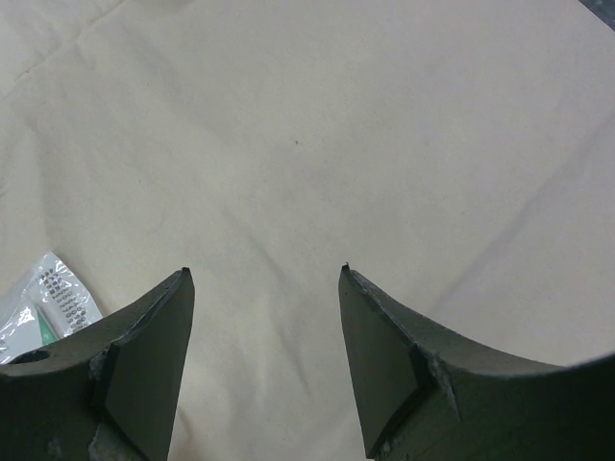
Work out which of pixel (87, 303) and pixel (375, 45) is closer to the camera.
pixel (87, 303)
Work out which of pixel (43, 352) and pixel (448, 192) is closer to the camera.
pixel (43, 352)
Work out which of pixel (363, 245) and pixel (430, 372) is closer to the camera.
pixel (430, 372)
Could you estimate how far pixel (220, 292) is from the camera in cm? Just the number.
25.2
